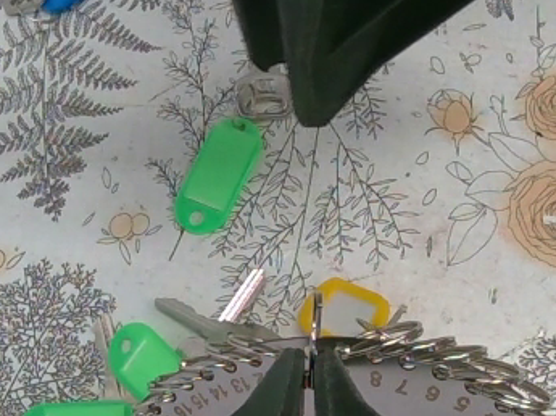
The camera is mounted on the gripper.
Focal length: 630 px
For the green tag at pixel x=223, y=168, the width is 2.2 cm.
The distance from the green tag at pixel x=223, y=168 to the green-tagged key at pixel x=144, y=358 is 7.6 cm.
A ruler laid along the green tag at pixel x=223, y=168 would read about 4.8 cm.
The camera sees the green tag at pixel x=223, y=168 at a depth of 23.8 cm.
